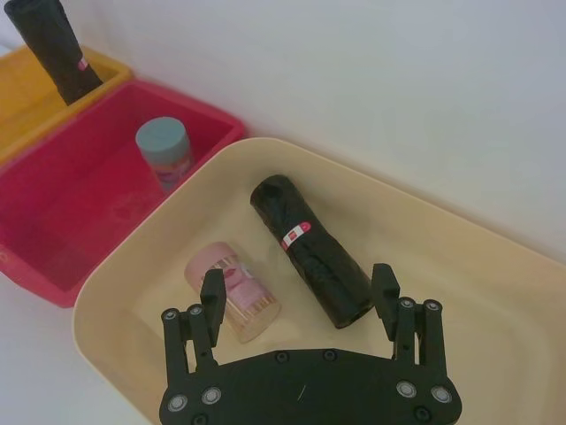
Distance of the cream tub located at (x=495, y=292) from the lens, in metres? Answer in a sentence.
=> The camera is separated from the cream tub located at (x=495, y=292) by 0.302 m.
For this image, determine the depth of the pink-capped canister located at (x=233, y=292). In metres, please. Answer in a sentence.
=> Measured from the camera, the pink-capped canister located at (x=233, y=292) is 0.295 m away.
I'd like the distance from the camera to the garbage bag located at (x=312, y=248). In metres, please. Answer in a sentence.
=> The camera is separated from the garbage bag located at (x=312, y=248) by 0.313 m.
